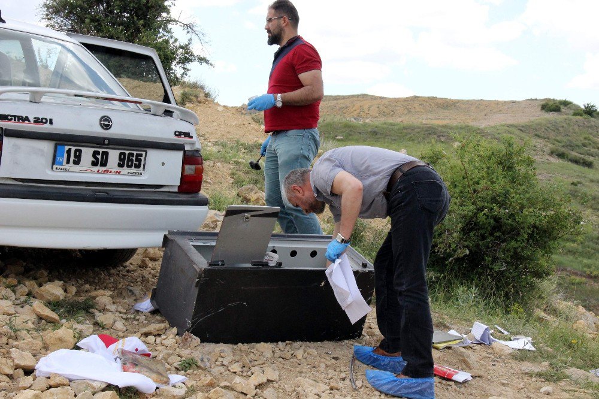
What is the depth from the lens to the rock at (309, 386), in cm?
327.1
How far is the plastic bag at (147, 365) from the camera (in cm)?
304.3
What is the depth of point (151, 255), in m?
5.188
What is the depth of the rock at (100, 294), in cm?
411.3
